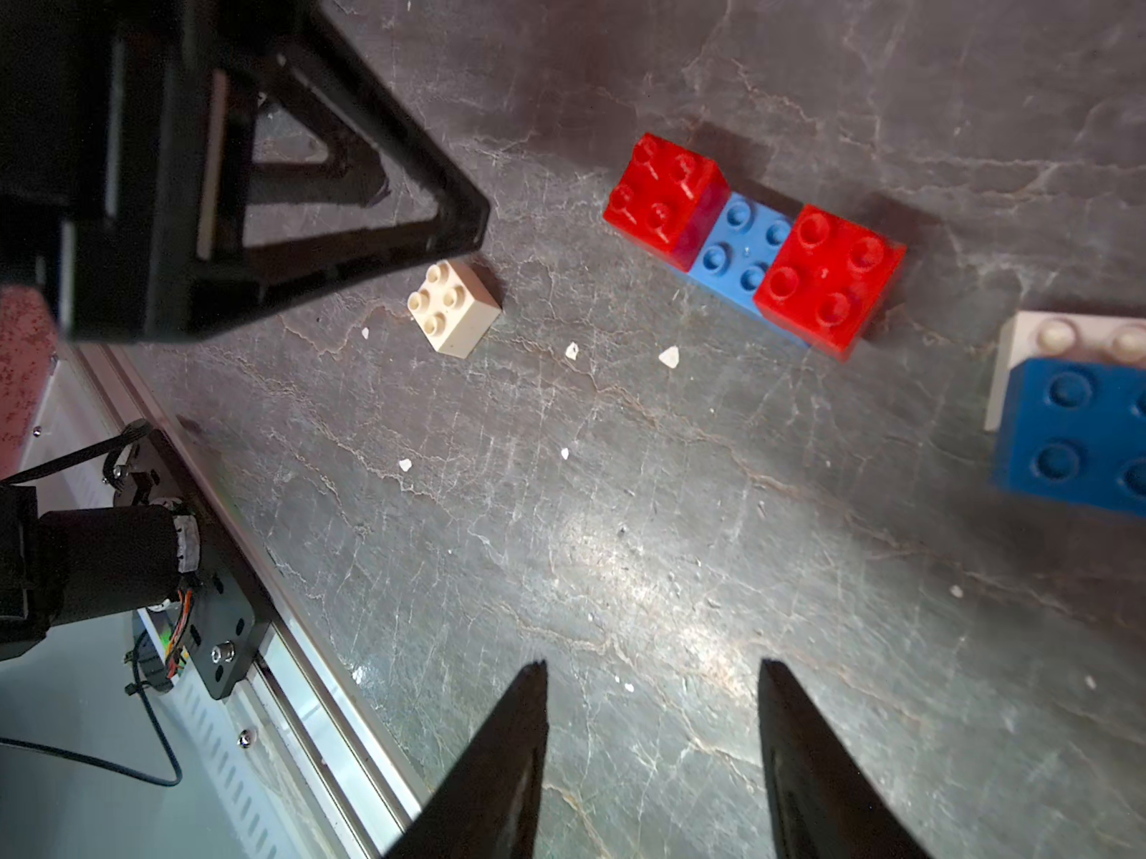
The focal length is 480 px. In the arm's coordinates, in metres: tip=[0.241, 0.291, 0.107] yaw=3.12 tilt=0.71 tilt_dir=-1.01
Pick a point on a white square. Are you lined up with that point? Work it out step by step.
White square: at (1081, 341)
Spot straight below the gripper: (757, 594)
Gap right in the image ≈ 0.093 m
Gap up in the image ≈ 0.076 m
Image right, in the arm's axes = (cos(yaw), sin(yaw)) = (cos(3.12), sin(3.12)) = (-1.000, 0.022)
Image up, in the arm's axes = (-sin(yaw), cos(yaw)) = (-0.022, -1.000)
Move = gap right · image right + gap up · image up = 0.093 · (-1.000, 0.022) + 0.076 · (-0.022, -1.000) = (-0.095, -0.074) m
New position = tip + move = (0.241, 0.291) + (-0.095, -0.074) = (0.146, 0.217) m
Distance to move = √((-0.095)² + (-0.074)²) = 0.120 m
Lined up (within 0.02 m)? 0.120 ≥ 0.02, so no
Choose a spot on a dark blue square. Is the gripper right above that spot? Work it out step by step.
Dark blue square: at (1096, 438)
Spot straight below the gripper: (757, 594)
Gap right in the image ≈ 0.090 m
Gap up in the image ≈ 0.050 m
Image right, in the arm's axes = (cos(yaw), sin(yaw)) = (cos(3.12), sin(3.12)) = (-1.000, 0.022)
Image up, in the arm's axes = (-sin(yaw), cos(yaw)) = (-0.022, -1.000)
Move = gap right · image right + gap up · image up = 0.090 · (-1.000, 0.022) + 0.050 · (-0.022, -1.000) = (-0.091, -0.048) m
New position = tip + move = (0.241, 0.291) + (-0.091, -0.048) = (0.150, 0.243) m
Distance to move = √((-0.091)² + (-0.048)²) = 0.103 m
Lined up (within 0.02 m)? 0.103 ≥ 0.02, so no
